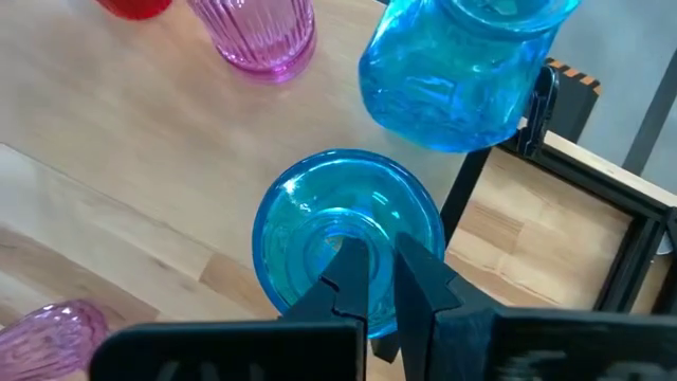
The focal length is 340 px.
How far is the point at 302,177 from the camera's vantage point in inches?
4.52

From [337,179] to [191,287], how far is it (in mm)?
305

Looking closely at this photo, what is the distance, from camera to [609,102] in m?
1.264

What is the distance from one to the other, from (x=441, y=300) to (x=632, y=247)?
39.7 centimetres

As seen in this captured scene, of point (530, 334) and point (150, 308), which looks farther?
point (150, 308)

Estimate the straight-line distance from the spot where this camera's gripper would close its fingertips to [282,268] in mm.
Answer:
32

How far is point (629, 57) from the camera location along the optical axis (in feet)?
4.209

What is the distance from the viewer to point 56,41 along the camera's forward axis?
227mm

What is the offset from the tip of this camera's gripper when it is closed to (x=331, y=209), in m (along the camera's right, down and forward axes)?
(-0.015, -0.012, 0.003)

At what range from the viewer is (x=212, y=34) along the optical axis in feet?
0.596

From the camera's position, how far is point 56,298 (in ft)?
1.153

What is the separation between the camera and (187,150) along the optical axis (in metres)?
0.220

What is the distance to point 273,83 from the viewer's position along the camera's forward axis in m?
0.224

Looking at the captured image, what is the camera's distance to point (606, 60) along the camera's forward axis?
1.282 metres

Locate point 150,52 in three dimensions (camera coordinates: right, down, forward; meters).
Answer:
(-0.130, -0.092, 0.227)

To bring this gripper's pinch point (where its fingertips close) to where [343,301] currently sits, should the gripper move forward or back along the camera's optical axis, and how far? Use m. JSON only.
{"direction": "back", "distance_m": 0.045}

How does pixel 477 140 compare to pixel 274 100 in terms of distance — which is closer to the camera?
pixel 477 140

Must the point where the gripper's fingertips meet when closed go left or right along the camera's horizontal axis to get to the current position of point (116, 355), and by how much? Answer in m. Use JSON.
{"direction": "left", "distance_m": 0.034}

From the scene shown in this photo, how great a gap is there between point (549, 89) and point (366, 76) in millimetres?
277

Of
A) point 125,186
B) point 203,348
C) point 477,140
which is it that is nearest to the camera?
point 203,348

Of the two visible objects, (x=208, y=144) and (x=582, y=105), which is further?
(x=582, y=105)

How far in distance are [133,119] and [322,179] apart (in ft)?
0.574

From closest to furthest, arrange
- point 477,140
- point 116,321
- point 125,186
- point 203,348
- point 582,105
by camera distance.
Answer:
point 203,348 → point 477,140 → point 125,186 → point 116,321 → point 582,105

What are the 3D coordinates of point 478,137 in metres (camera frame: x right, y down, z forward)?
(0.054, -0.021, 0.137)

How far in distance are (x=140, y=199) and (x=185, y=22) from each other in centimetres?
12.2

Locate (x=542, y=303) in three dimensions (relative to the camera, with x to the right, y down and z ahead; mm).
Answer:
(206, 118, 355)
